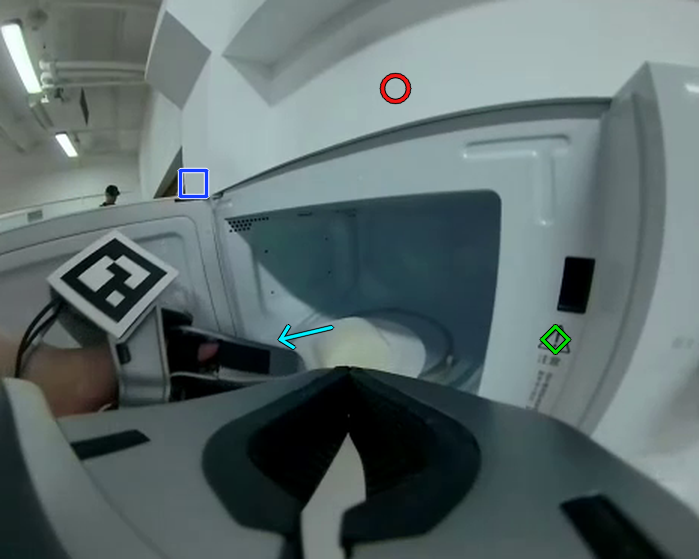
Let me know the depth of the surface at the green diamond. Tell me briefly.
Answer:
Maybe 7.1 cm.
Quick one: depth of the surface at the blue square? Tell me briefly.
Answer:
63.8 cm.
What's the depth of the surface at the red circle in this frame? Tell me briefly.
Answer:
32.6 cm, roughly.
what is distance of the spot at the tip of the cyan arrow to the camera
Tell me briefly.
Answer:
Looks like 32.3 cm.
